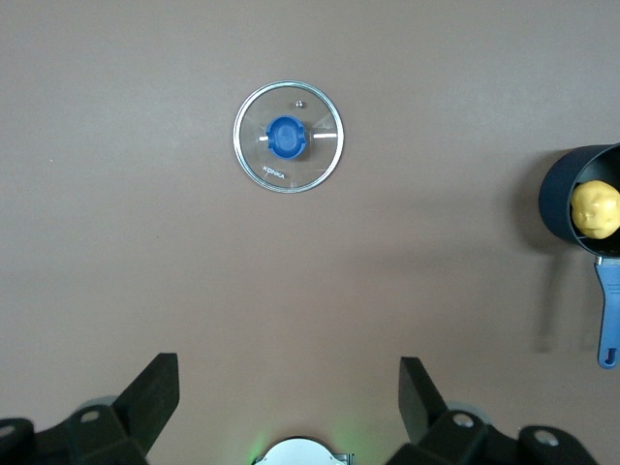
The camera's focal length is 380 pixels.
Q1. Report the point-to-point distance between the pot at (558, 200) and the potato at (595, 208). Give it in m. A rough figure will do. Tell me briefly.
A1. A string stretched from the pot at (558, 200) to the potato at (595, 208) would measure 0.05 m.

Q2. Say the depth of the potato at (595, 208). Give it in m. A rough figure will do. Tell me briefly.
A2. From the lens, the potato at (595, 208) is about 0.54 m away.

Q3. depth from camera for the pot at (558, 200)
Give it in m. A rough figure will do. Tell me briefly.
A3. The distance from the camera to the pot at (558, 200) is 0.56 m.

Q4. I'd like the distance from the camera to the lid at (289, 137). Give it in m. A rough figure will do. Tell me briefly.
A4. From the lens, the lid at (289, 137) is about 0.54 m away.

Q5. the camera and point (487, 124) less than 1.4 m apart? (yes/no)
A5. yes

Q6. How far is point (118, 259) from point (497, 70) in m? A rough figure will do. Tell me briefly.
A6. Going straight from point (118, 259) to point (497, 70) covers 0.69 m.

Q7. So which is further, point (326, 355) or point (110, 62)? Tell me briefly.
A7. Given point (326, 355) and point (110, 62), the farther one from the lens is point (326, 355).

